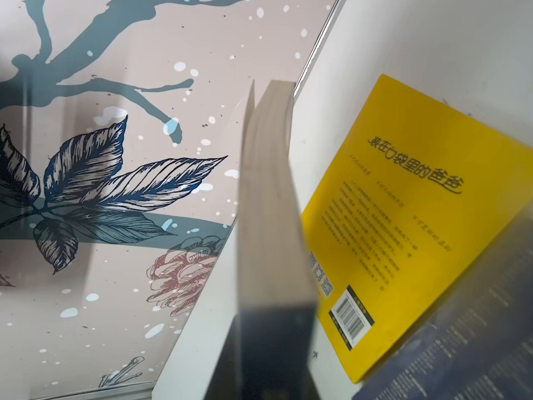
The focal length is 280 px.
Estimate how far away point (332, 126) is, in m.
0.324
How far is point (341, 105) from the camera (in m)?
0.318
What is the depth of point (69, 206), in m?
0.454
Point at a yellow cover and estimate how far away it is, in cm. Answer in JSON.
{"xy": [427, 182], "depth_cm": 20.6}
